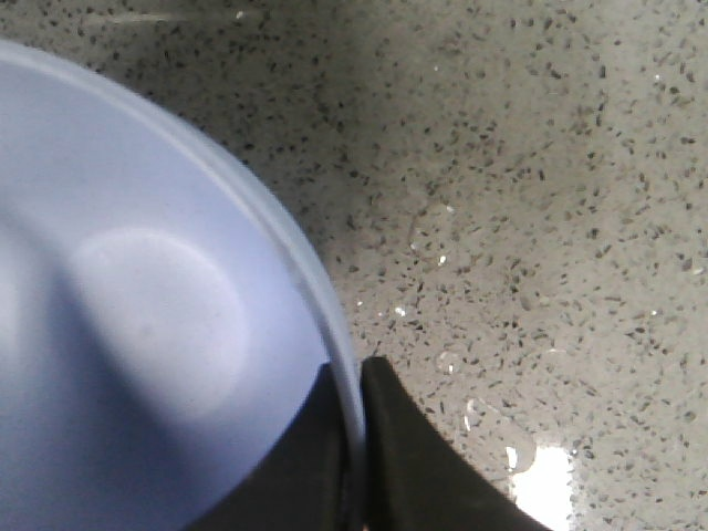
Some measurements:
Report the depth value at the spot at 461,209. A rough figure will do. Use a full sentence.
Answer: The camera's distance to the spot at 461,209 comes out to 16 cm.
Would you say the spot at 207,241 or the spot at 471,137 is farther from the camera? Use a full sentence.
Answer: In this photo, of the spot at 207,241 and the spot at 471,137, the more distant one is the spot at 471,137.
How far does the camera sit from the spot at 137,224? A rough figure will do. Use a full sentence.
Answer: The estimated depth of the spot at 137,224 from the camera is 14 cm.
